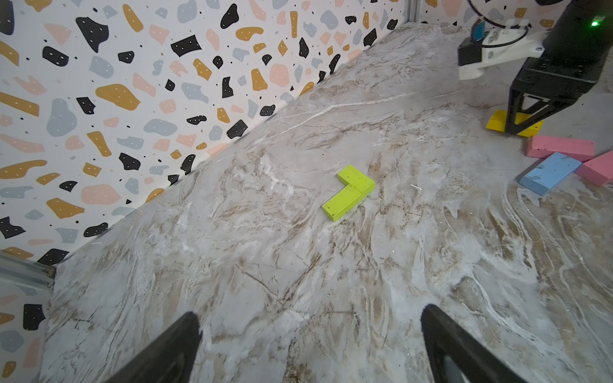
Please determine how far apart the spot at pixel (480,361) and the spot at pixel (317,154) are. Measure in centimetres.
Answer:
39.7
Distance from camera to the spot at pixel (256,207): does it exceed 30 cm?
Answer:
Yes.
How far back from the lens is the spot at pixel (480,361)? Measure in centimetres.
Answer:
6.2
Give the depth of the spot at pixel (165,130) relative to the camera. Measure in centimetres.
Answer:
46.4
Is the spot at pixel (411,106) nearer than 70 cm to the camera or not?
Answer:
Yes.
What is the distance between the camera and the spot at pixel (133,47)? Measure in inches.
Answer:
14.7
